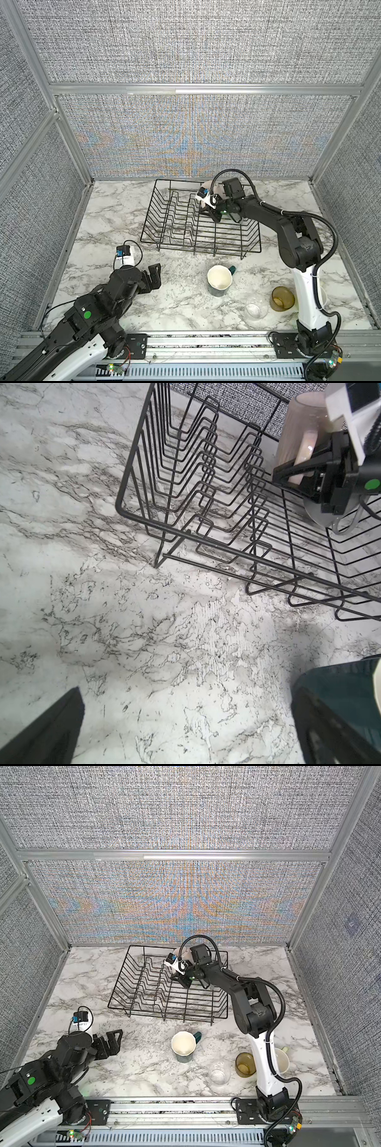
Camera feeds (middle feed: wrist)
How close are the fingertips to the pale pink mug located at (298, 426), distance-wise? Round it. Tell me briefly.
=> 39 centimetres in a straight line.
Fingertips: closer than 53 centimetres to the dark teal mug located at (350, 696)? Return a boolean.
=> True
